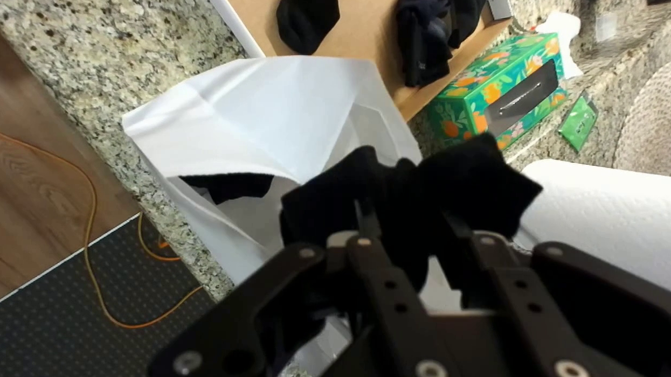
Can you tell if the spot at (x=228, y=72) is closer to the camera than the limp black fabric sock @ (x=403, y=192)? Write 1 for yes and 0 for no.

0

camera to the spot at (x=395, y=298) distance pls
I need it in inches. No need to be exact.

Approx. 4 inches

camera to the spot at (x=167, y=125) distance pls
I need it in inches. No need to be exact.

Approx. 12 inches

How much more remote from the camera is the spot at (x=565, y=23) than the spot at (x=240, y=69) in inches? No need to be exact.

Approx. 15 inches

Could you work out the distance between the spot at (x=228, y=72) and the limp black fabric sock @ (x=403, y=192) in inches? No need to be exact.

Approx. 11 inches

